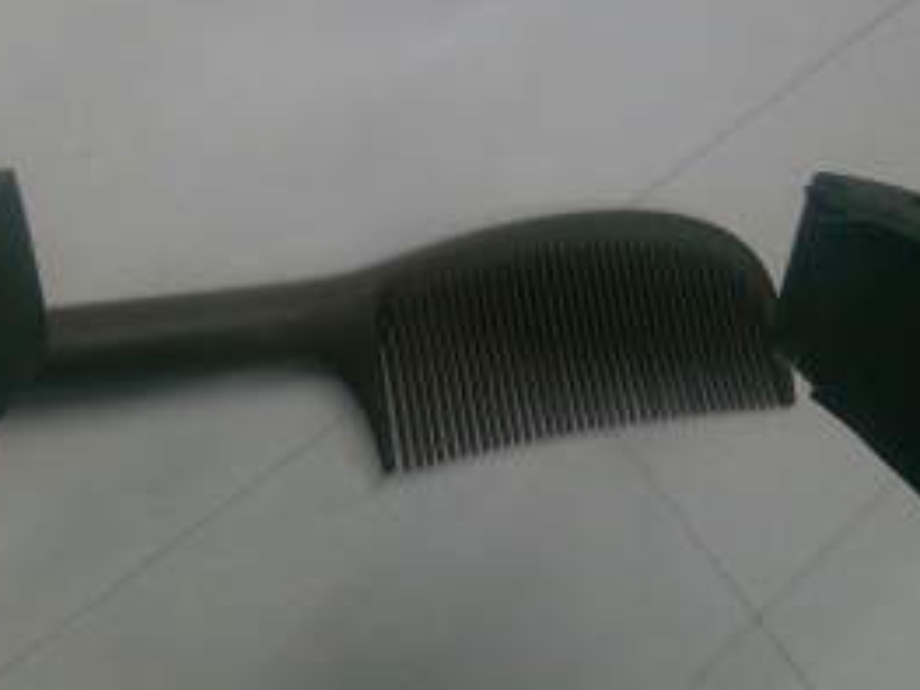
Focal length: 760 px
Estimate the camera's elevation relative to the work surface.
6.9 inches.
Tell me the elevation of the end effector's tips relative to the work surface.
2.9 inches.
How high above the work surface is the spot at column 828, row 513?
0.0 inches.
